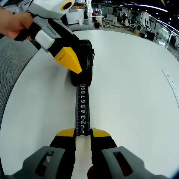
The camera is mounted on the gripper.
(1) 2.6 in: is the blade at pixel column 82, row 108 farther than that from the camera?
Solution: yes
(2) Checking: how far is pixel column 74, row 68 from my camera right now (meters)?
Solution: 0.126 m
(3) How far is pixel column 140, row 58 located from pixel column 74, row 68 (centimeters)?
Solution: 27.5 cm
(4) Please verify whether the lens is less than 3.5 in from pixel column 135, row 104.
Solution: no
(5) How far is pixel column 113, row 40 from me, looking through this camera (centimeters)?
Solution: 33.2 cm
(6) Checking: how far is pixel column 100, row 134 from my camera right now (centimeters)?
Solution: 8.7 cm
